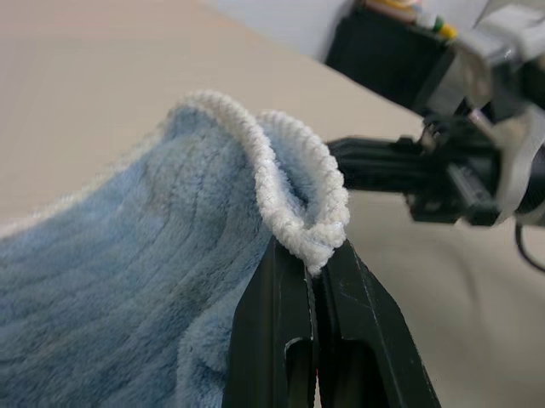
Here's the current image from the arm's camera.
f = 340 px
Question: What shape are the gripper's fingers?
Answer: Long and tapering towards the tips.

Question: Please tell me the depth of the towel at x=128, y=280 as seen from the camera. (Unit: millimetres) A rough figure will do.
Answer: 121 mm

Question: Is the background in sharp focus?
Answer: No, the background is blurry.

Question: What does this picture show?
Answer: A black gripper is pinching the white edge of a blue cloth above a pale surface, with another robot arm blurred in the background.

